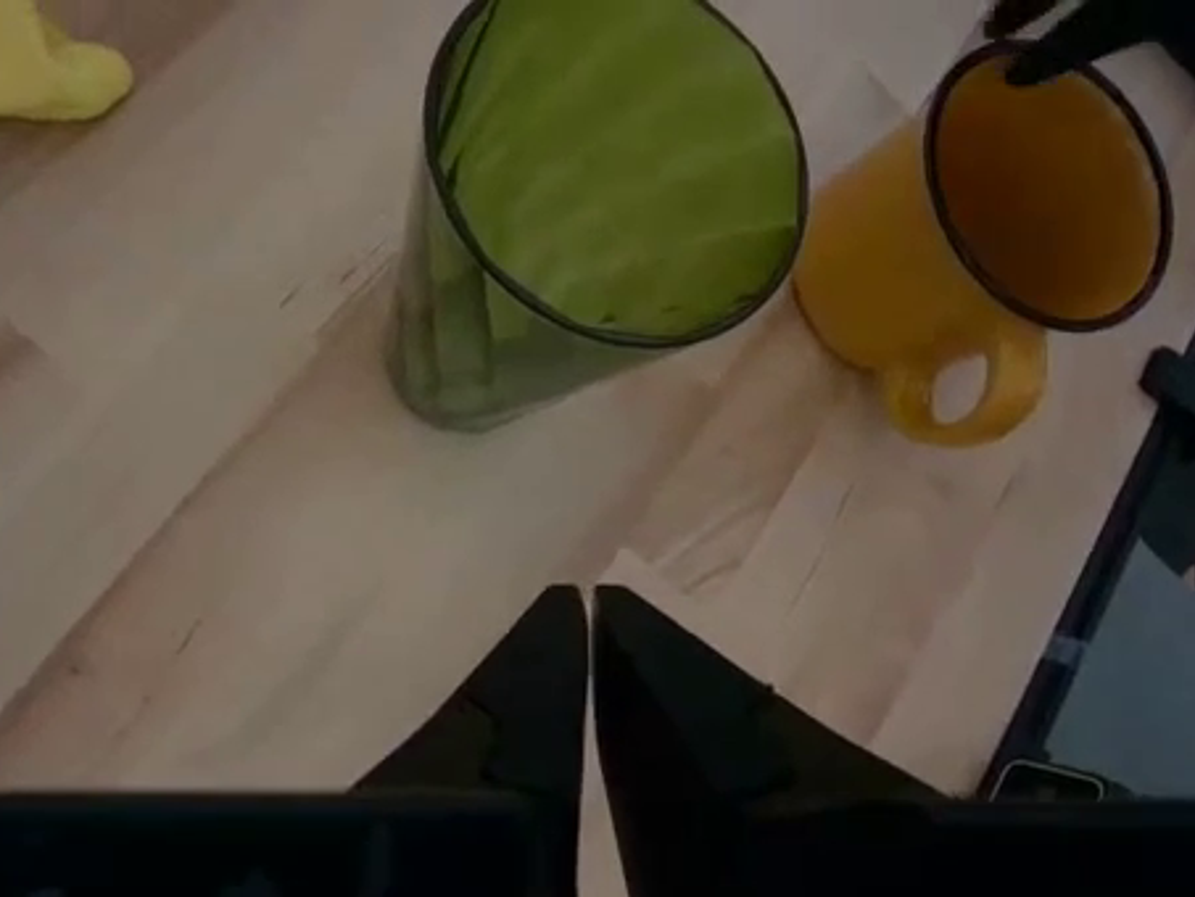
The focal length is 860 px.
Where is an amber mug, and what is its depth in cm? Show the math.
Position in the image: (927, 233)
Opposite edges: (894, 132), (1074, 332)
Apparent span = √((1074 − 894)² + (332 − 132)²) = 269 px
True span ≈ 9.8 cm
Distance = focal length × true span ÷ apparent span = 860 × 9.8 ÷ 269 = 31.3 cm
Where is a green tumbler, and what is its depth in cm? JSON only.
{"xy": [610, 188], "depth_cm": 24.3}
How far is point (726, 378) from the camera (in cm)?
36.9
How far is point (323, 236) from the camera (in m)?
0.327
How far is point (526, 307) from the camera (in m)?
0.177
